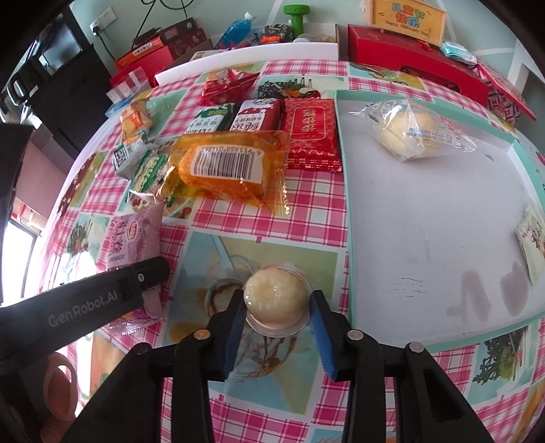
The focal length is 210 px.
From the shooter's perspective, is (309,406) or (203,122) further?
(203,122)

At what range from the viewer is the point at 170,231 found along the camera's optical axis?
0.17 metres

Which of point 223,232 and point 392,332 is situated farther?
point 223,232

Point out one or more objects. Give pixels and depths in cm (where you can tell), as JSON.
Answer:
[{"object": "red foil pack", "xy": [311, 132], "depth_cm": 17.2}, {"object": "small sachet", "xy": [535, 239]}, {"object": "white board", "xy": [245, 58]}, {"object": "pink packet", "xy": [133, 239], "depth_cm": 13.0}, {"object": "pale yellow jelly cup", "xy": [272, 288], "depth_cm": 10.8}, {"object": "wrapped bun", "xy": [405, 132], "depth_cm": 12.1}]

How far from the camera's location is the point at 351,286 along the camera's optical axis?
12.5 centimetres

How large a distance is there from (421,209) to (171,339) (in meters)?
0.22

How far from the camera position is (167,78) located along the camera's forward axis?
12.85 inches

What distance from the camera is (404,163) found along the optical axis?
0.506 ft

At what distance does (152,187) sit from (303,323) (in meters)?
0.17

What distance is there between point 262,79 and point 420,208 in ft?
0.87

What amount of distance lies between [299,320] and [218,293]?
61mm

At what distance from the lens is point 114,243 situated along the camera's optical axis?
5.07 inches

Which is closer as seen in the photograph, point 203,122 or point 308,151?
point 308,151

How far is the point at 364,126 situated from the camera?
17.6 centimetres

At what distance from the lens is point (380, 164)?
157 mm

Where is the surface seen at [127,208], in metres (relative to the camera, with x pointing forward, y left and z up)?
(0.190, 0.166, 0.035)

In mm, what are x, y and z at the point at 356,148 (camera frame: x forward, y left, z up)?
(166, -72, 83)

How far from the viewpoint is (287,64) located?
23.9cm
